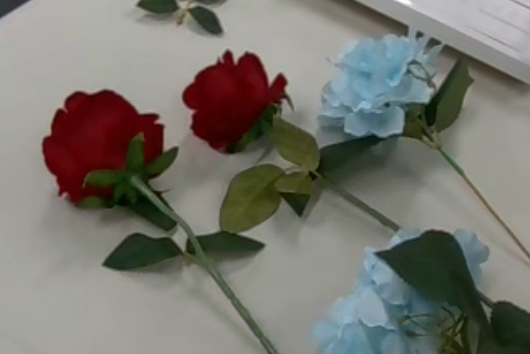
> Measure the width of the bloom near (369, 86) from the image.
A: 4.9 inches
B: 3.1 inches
B
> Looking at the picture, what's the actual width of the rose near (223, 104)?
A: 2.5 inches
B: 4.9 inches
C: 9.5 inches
A
